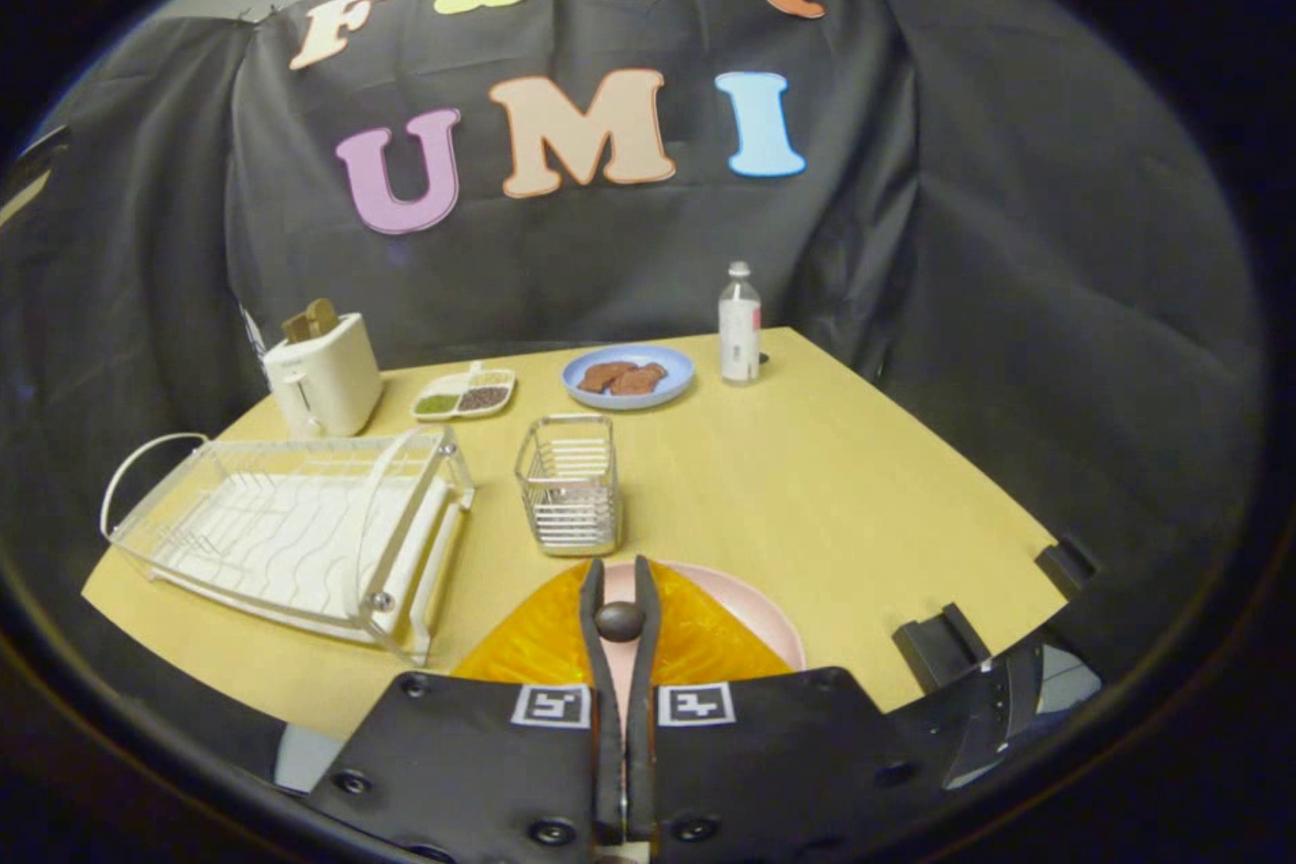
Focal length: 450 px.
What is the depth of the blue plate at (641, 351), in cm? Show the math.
Physical size ≈ 21.1 cm
Edge pixels: (562, 377), (692, 377)
Size in the image = 692 − 562 = 130 px
Depth = focal length × physical size ÷ size in the image = 450 × 21.1 ÷ 130 = 73.0 cm
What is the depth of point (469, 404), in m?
0.664
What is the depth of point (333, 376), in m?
0.564
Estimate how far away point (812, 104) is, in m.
0.738
